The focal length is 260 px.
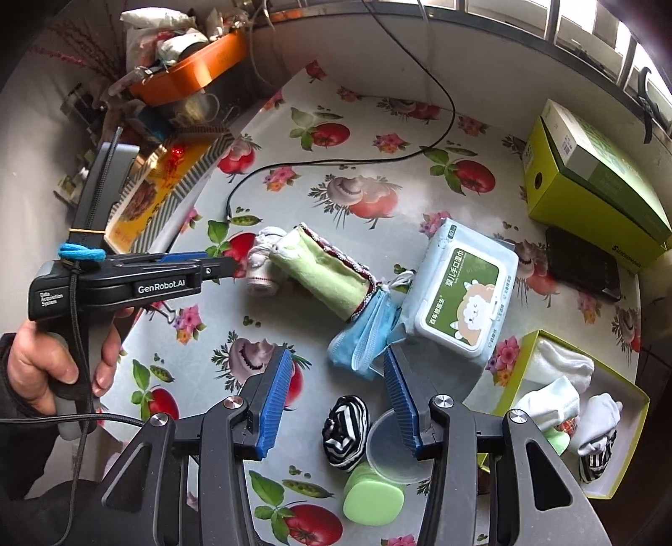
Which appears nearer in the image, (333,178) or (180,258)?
(180,258)

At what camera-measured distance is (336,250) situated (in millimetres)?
267

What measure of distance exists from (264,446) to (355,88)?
22.44 inches

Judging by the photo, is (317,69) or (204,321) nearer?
(204,321)

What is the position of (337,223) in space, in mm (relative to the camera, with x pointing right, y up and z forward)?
(3, 79, 322)

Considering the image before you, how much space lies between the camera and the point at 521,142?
327mm

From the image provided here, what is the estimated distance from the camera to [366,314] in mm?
250

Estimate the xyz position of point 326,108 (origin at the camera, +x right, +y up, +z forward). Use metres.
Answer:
(-0.018, 0.338, 0.409)

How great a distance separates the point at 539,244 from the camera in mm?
268

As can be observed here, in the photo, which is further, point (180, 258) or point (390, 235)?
point (390, 235)

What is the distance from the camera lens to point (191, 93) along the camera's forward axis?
1.112ft

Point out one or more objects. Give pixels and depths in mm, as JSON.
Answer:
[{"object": "blue mask", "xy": [362, 338], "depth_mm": 243}]

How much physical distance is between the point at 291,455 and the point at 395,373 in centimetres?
21.2

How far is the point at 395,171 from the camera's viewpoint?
34.1cm

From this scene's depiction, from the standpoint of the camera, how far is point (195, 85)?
325mm

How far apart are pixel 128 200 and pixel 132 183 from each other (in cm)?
4.3

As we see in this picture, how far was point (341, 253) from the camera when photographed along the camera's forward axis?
26.2cm

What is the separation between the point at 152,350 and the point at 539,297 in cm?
53.3
